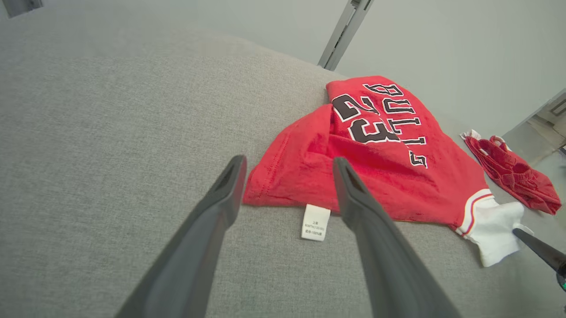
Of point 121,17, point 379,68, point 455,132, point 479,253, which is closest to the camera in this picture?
point 479,253

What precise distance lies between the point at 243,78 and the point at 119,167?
0.203 m

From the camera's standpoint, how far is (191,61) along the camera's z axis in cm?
30.6

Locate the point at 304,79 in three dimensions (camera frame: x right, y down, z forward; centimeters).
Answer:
(4.1, -13.3, 39.2)

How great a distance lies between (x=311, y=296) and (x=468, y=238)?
23.4 centimetres

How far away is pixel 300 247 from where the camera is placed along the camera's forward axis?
0.653 ft

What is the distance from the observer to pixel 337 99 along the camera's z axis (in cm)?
29.7

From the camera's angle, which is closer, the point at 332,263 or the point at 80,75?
the point at 332,263

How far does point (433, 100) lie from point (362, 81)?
0.803m

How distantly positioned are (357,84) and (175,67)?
26.5cm

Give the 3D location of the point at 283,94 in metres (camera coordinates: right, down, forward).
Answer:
(0.002, -0.089, 0.329)

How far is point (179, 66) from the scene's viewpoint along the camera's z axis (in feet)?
0.951

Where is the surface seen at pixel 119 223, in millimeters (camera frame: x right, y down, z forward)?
(-125, 55, 160)

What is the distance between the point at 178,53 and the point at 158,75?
2.65 inches

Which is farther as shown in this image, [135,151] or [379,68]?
[379,68]

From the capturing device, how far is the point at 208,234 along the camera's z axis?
0.220ft

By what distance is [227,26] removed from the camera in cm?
74.0

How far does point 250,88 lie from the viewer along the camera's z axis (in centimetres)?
30.9

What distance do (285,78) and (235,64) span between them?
0.280 feet

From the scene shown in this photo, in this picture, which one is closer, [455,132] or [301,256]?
[301,256]

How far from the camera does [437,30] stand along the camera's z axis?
2.413 feet

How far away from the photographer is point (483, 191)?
338 millimetres

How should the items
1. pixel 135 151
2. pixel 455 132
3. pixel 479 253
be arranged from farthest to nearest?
pixel 455 132 > pixel 479 253 > pixel 135 151
